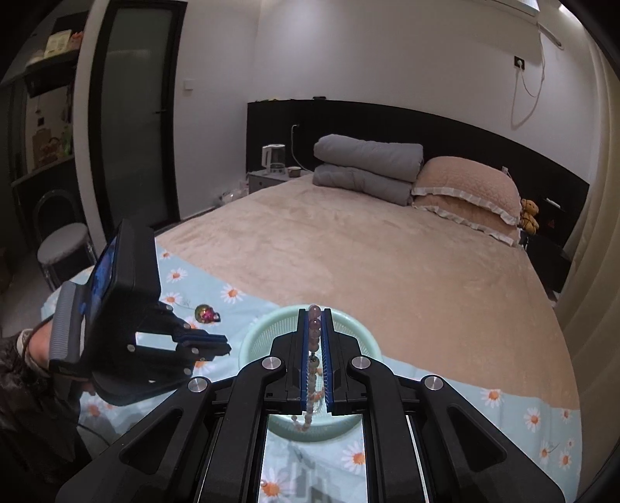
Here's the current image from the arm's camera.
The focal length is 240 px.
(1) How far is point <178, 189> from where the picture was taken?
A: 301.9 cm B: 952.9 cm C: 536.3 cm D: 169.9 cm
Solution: D
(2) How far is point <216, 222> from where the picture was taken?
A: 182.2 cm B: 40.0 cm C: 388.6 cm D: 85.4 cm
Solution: D
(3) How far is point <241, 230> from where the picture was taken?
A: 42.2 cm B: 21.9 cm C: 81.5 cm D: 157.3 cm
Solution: C
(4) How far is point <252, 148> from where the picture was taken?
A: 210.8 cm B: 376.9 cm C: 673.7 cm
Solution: A
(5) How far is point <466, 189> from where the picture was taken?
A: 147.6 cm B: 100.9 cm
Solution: B
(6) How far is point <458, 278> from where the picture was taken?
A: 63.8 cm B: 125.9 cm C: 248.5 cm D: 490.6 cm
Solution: A
